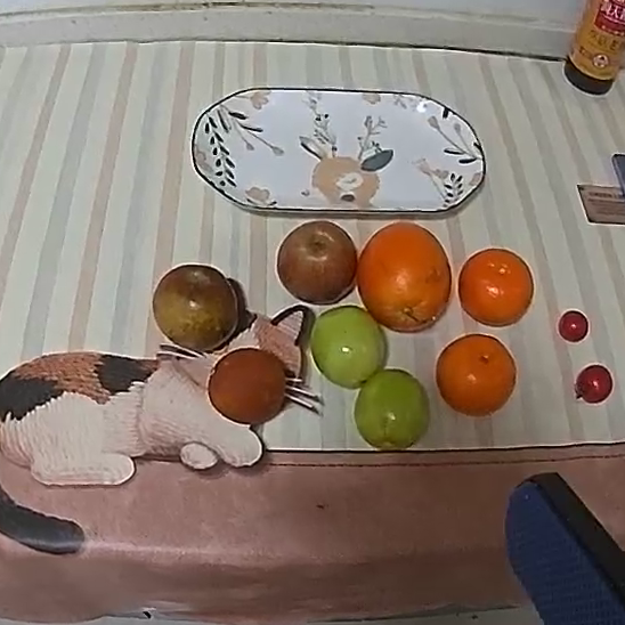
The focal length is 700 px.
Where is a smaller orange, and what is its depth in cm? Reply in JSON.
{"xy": [473, 375], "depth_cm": 49.3}
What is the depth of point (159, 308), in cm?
53.4
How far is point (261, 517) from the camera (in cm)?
48.1
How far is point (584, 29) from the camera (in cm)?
67.6
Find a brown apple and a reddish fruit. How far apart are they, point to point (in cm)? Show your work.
Brown apple: pixel (315, 262), depth ≈ 53.8 cm
Reddish fruit: pixel (594, 386), depth ≈ 50.5 cm
Difference in the image plane ≈ 25.2 cm
Depth difference = 53.8 − 50.5 = 3.3 cm
Straight-line distance = √(difference in the image plane² + depth difference²) = √(25.2² + 3.3²) = 25.4 cm
